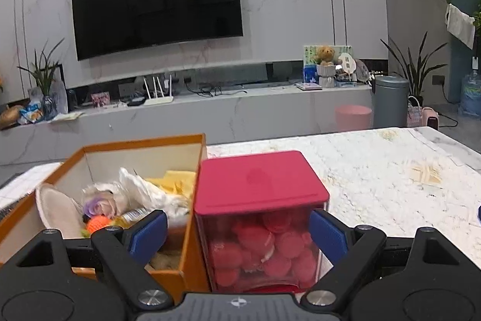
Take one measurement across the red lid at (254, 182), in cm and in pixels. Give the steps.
Real size ≈ 11.3 cm
Edges: (197, 188), (317, 177)
Size in the image = √((317 - 197)² + (188 - 177)²) = 121 px
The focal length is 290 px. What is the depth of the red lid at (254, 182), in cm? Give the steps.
Depth = focal length × real size / size in the image = 290 × 11.3 / 121 = 27.1 cm
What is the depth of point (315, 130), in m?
1.856
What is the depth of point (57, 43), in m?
1.746
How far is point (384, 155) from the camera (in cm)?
55.7
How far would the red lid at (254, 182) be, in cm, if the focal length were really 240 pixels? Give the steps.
Depth = focal length × real size / size in the image = 240 × 11.3 / 121 = 22.4 cm
